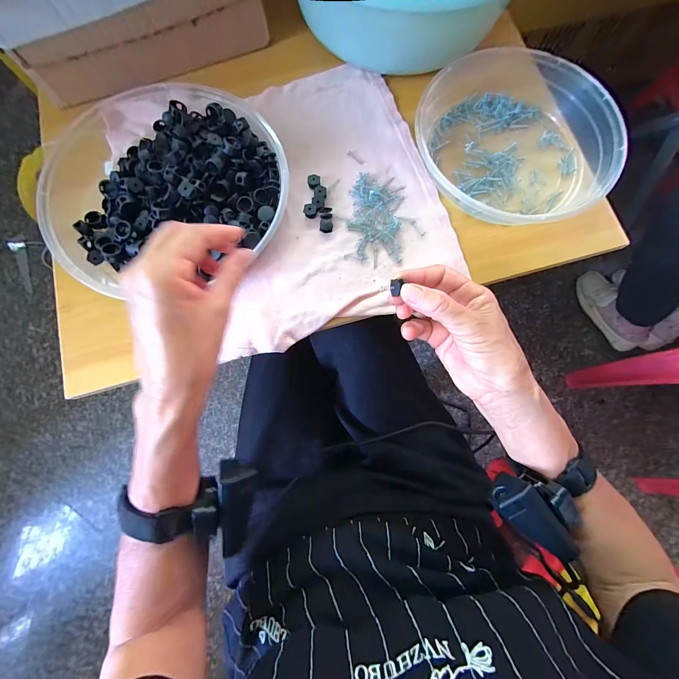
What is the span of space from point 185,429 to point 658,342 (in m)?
1.080

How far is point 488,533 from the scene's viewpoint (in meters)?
0.309

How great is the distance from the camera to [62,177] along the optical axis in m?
0.304

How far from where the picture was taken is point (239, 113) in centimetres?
31.7

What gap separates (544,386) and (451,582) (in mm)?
737

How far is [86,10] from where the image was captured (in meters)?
0.285

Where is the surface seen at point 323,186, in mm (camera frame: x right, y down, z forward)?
(-18, -163, 321)

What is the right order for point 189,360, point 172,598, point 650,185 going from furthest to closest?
point 650,185, point 172,598, point 189,360

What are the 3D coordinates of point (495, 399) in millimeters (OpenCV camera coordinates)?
(124, 48, 240)

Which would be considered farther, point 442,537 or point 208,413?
point 208,413

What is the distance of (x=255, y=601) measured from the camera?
0.970 feet

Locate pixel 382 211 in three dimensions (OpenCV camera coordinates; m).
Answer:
(0.046, -0.137, 0.321)

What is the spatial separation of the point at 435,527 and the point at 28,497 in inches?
38.73

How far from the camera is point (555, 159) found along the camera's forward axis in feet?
1.106

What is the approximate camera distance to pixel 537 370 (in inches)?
32.85

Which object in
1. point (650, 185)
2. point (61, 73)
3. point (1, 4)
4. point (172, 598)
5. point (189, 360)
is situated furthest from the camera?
point (650, 185)

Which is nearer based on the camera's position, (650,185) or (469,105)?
(469,105)

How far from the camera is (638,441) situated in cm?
76.0

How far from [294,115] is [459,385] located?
344 mm

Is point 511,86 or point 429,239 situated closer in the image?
point 429,239

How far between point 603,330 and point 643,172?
427mm

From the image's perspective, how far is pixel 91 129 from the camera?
1.068ft

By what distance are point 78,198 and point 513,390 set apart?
0.454 meters
